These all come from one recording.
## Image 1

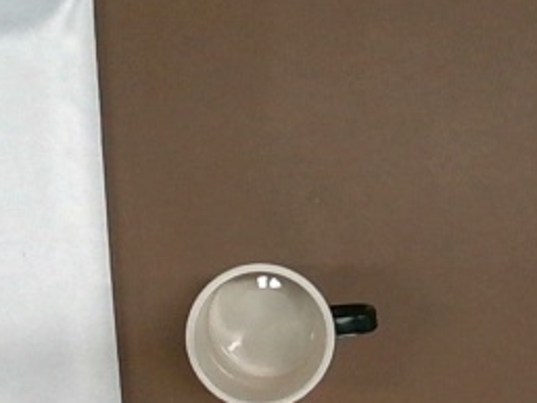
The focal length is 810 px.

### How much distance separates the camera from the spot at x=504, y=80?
60.0 cm

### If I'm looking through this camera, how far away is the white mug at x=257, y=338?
59.9 cm

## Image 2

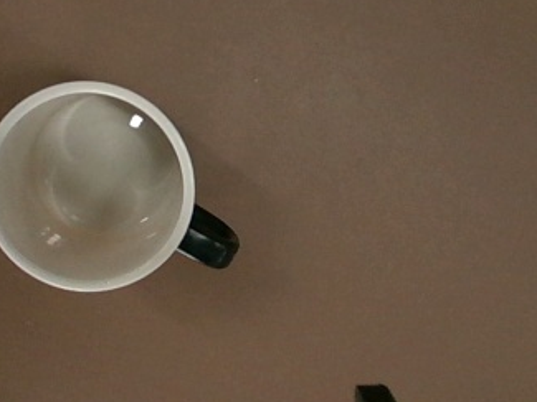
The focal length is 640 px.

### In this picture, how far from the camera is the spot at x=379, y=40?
37.0 cm

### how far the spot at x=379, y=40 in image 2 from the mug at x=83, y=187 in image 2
19.0 cm

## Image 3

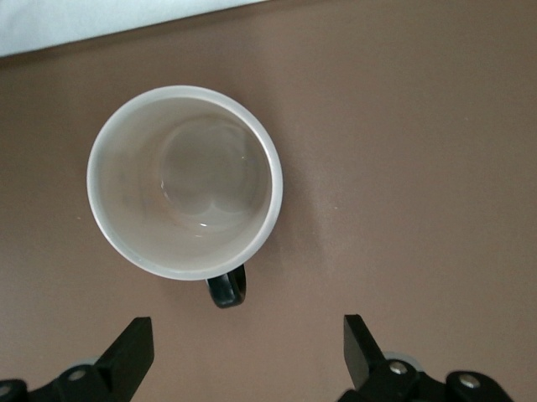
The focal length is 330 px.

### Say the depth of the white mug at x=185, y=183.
24.4 cm

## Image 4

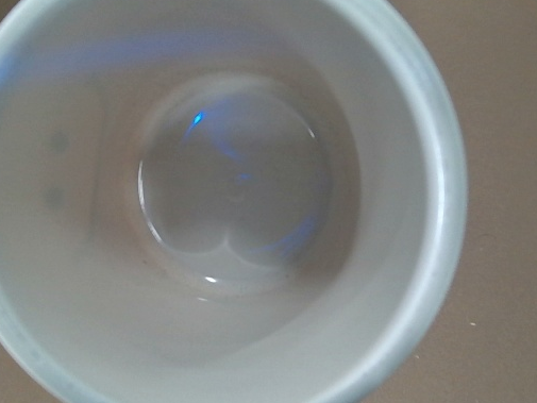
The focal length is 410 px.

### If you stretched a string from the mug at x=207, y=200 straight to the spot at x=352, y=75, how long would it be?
7.6 cm

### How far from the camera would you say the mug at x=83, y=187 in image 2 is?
36.1 cm

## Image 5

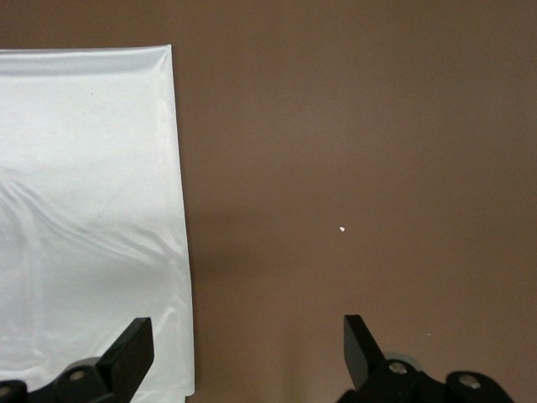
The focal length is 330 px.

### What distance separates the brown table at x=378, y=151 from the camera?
62.3 cm

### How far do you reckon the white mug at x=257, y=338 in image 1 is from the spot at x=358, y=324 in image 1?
9.7 cm

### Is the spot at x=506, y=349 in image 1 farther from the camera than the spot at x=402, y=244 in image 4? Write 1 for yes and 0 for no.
1

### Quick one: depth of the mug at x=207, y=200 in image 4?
16.2 cm

